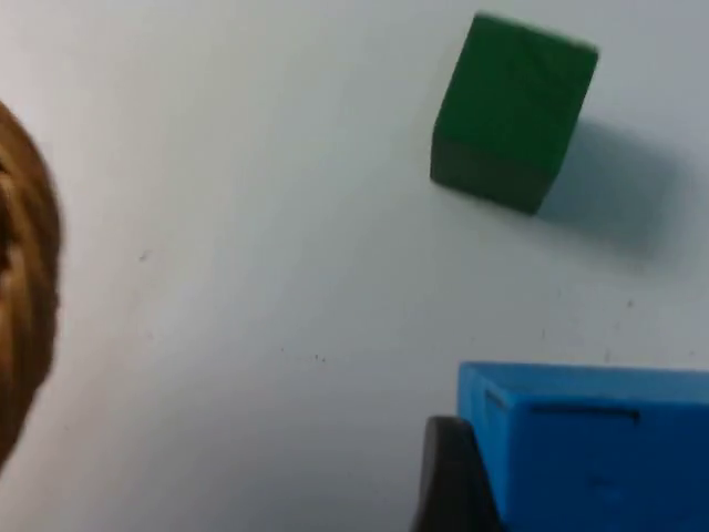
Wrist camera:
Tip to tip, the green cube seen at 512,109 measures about 6.8 cm.
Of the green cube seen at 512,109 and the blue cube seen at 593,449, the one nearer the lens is the blue cube.
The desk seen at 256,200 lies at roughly 30.5 cm from the camera.
